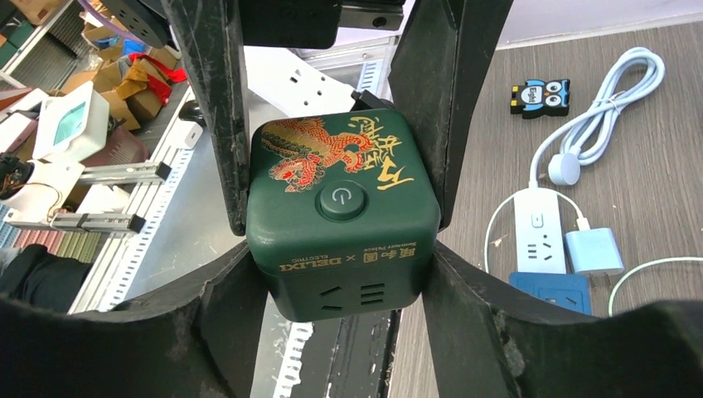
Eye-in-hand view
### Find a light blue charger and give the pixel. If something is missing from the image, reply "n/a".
(593,250)

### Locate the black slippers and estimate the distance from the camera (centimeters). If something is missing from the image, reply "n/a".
n/a

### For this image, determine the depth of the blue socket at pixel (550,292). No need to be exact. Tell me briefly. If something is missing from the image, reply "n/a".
Depth: 29 centimeters.

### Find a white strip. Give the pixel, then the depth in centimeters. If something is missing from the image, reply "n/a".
(537,232), 38 centimeters

